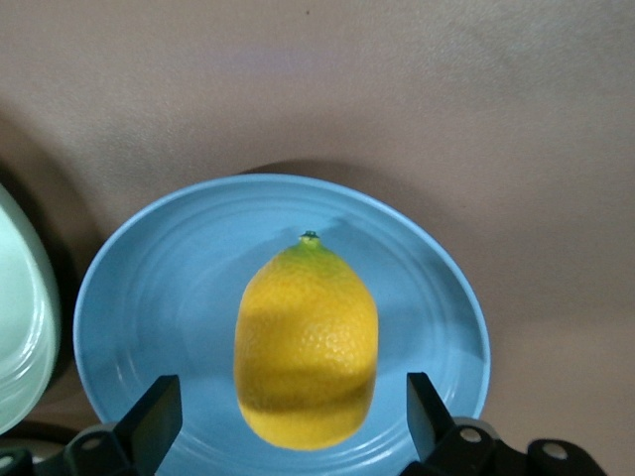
Say left or right: where is the gripper relative to the blue plate near column 139, row 297 in the picture?
Answer: right
Locate the lemon first; is the blue plate near column 139, row 297 on its left or right side in the image?
Answer: left
